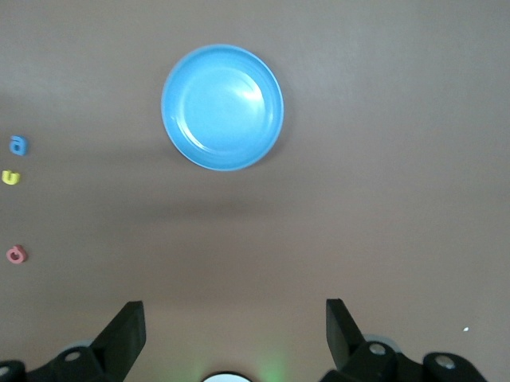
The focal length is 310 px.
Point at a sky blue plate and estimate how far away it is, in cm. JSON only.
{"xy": [221, 99], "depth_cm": 51.0}
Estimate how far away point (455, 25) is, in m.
0.466
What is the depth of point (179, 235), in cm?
58.5
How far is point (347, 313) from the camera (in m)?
0.130
